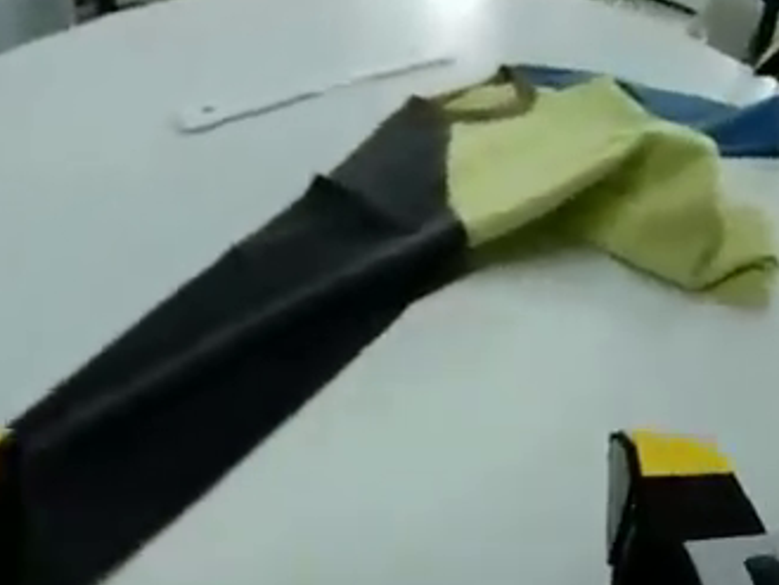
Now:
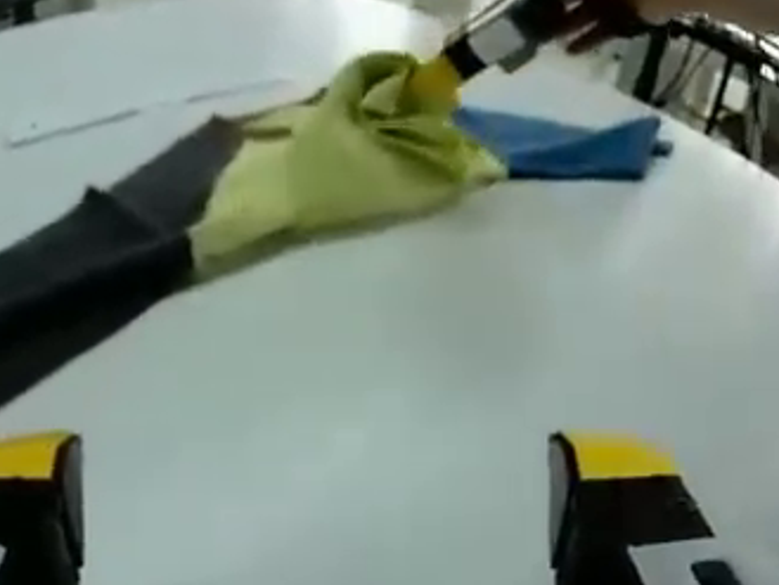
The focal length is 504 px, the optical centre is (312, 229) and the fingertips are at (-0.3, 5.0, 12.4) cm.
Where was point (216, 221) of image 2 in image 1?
[468, 208]
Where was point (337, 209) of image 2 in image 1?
[571, 193]
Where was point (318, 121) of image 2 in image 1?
[516, 102]
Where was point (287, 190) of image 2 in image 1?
[520, 174]
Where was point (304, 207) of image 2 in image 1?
[543, 191]
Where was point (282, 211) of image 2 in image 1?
[526, 196]
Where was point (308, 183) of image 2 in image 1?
[536, 166]
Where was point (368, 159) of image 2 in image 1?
[577, 141]
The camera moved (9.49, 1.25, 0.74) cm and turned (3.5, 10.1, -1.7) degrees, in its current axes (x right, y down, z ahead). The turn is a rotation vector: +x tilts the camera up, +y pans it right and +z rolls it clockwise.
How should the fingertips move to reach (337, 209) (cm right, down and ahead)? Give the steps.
Match in image 1: (571, 193)
Lens distortion: too large to triangulate
Depth ≈ 30.0 cm
Right of the camera = (x - centre x) × depth / focal length = (337 - 312) × 30.0 / 504 = 1.5 cm
Down from the camera = (y - centre y) × depth / focal length = (209 - 229) × 30.0 / 504 = -1.2 cm
From the fingertips = (right, down, depth) - fingertips = (1.5, -1.2, 30.0) - (-0.3, 5.0, 12.4) = (1.8, -6.2, 17.6) cm
If I closed now, would that point be between the fingertips? no
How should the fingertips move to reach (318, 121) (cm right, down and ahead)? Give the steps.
Match in image 1: (516, 102)
Lens distortion: too large to triangulate
Depth ≈ 32.5 cm
Right of the camera = (x - centre x) × depth / focal length = (318 - 312) × 32.5 / 504 = 0.4 cm
Down from the camera = (y - centre y) × depth / focal length = (121 - 229) × 32.5 / 504 = -7.0 cm
From the fingertips = (right, down, depth) - fingertips = (0.4, -7.0, 32.5) - (-0.3, 5.0, 12.4) = (0.7, -12.0, 20.1) cm
If I closed now, would that point be between the fingertips? no
